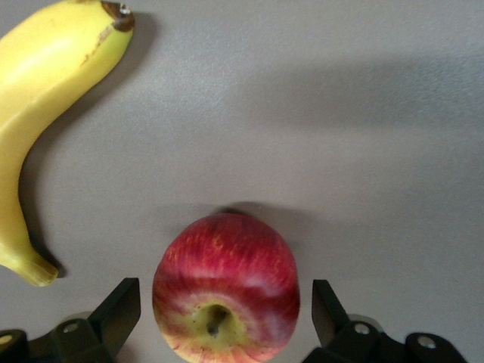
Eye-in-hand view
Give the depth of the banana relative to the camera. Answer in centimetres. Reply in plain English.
The range from the camera to the banana is 13.3 cm.

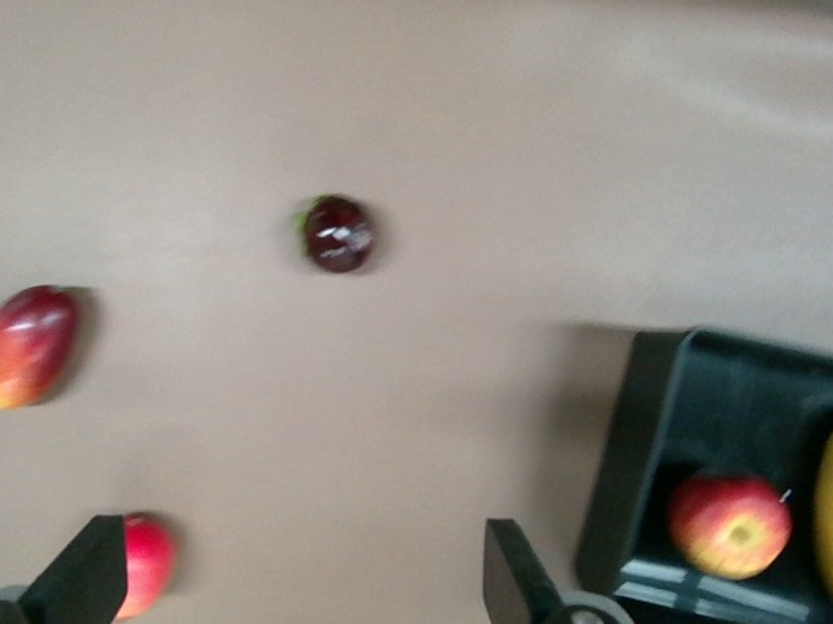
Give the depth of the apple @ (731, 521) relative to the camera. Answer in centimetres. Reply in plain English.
The range from the camera to the apple @ (731, 521) is 43.7 cm.

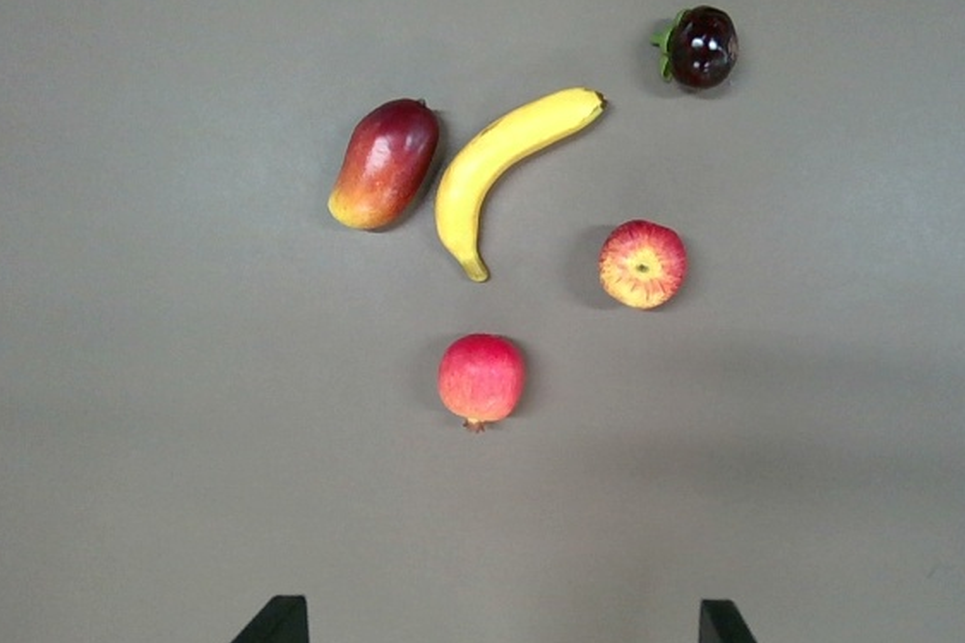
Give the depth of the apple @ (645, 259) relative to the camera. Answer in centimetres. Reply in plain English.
The range from the camera to the apple @ (645, 259) is 54.5 cm.

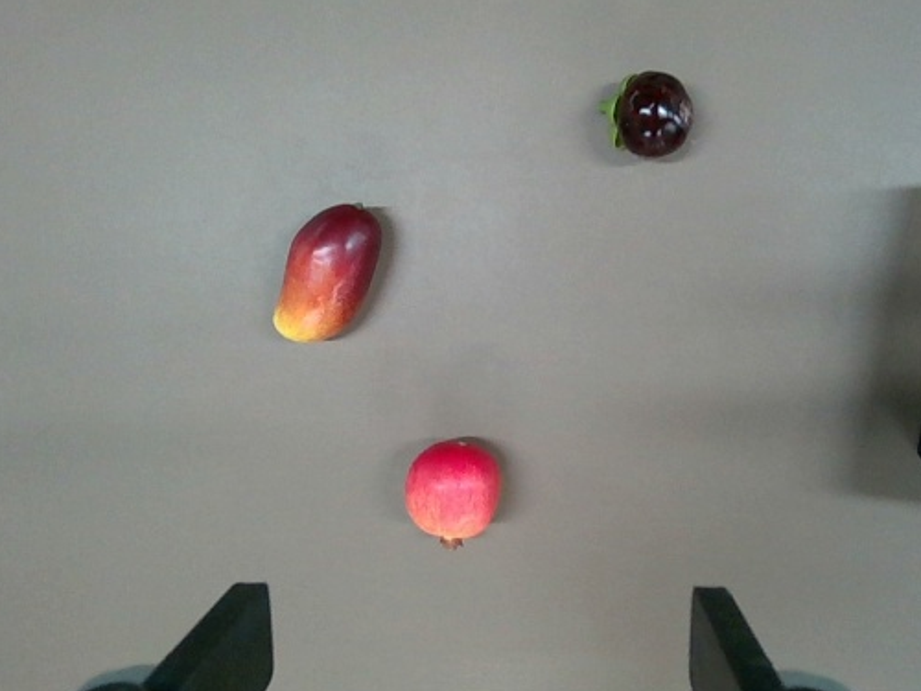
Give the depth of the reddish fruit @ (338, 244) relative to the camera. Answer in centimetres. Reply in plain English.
The range from the camera to the reddish fruit @ (338, 244) is 54.5 cm.

